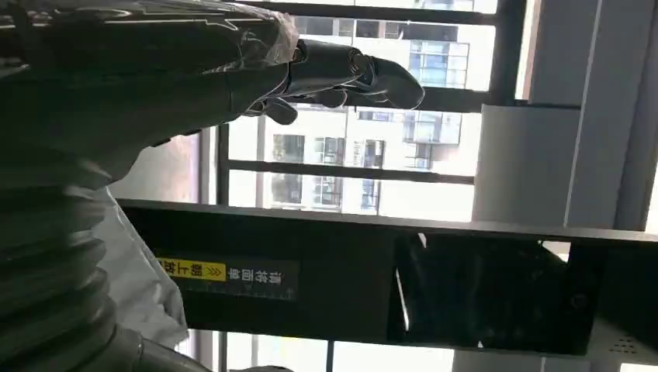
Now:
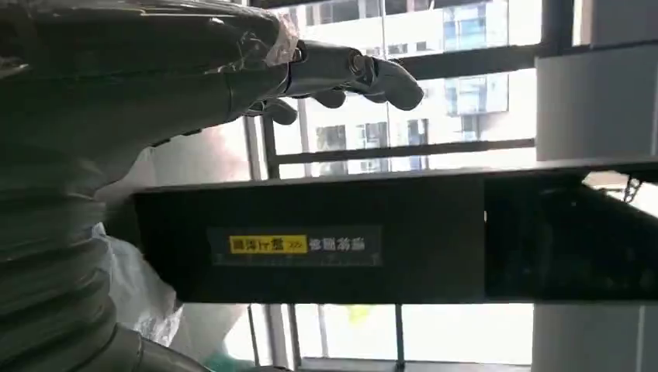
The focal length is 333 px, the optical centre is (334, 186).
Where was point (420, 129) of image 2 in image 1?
[377, 150]
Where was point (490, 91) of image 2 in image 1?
[444, 124]
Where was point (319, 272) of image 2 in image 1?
[235, 300]
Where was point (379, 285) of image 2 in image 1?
[291, 319]
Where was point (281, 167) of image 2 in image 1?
[231, 172]
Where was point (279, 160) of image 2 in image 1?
[231, 164]
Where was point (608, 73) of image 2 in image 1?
[543, 127]
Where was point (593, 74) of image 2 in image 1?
[530, 126]
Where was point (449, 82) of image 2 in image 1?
[408, 111]
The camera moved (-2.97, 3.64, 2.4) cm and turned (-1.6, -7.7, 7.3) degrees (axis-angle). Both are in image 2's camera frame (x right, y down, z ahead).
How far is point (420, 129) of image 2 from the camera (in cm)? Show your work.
In image 1: (377, 150)
Lens distortion: small
Without the rotation = (377, 150) rotated by (1.6, 7.7, -7.3) degrees = (418, 131)
Parallax in x = 418 - 420 = -2 px, too small to triangulate
Depth by eye ≈ 247.5 cm
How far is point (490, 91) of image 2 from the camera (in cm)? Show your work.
In image 1: (444, 124)
Lens distortion: small
Without the rotation = (444, 124) rotated by (1.6, 7.7, -7.3) degrees = (487, 93)
Parallax in x = 487 - 490 = -3 px, too small to triangulate
Depth by eye ≈ 232.5 cm
